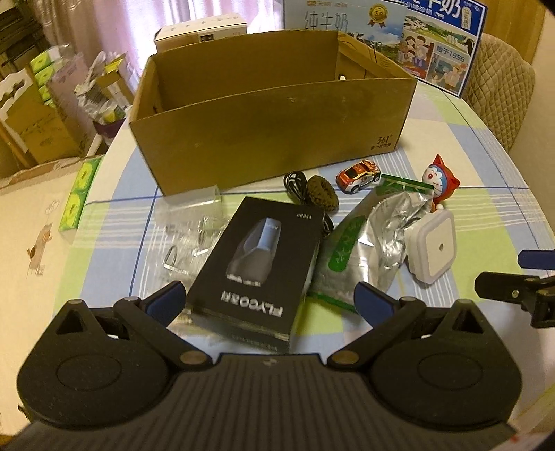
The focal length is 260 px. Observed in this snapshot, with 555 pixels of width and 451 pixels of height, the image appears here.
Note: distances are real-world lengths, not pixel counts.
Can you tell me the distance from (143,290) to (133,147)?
254 mm

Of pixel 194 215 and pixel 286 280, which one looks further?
pixel 194 215

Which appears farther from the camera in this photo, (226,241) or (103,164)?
(103,164)

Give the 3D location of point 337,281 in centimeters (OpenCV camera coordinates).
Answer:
(5.8, 5.3, 21.5)

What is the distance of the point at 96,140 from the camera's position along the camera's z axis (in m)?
0.94

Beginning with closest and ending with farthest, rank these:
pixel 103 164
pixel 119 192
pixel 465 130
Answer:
pixel 119 192, pixel 103 164, pixel 465 130

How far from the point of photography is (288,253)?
0.643 feet

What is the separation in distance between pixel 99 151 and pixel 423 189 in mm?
1200

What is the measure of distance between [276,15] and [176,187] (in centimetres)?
41.3

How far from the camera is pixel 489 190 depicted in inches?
12.17

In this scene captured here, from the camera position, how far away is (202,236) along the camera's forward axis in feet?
0.90

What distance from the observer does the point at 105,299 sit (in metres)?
0.24

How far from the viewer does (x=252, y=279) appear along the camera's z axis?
17.9cm

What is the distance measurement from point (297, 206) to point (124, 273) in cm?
20.3

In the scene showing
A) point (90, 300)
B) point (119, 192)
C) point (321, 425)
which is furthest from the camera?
point (119, 192)

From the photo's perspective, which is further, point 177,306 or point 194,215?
point 194,215

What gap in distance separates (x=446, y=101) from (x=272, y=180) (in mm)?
493

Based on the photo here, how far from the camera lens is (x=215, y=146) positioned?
25.8 cm

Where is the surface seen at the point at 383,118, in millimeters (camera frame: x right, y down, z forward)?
(143, -130, 288)

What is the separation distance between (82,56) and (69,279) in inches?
46.90

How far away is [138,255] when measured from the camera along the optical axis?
26.9cm

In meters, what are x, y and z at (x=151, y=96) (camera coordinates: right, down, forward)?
(-0.152, -0.157, 0.277)

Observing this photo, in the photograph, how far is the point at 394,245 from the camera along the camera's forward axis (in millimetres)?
243
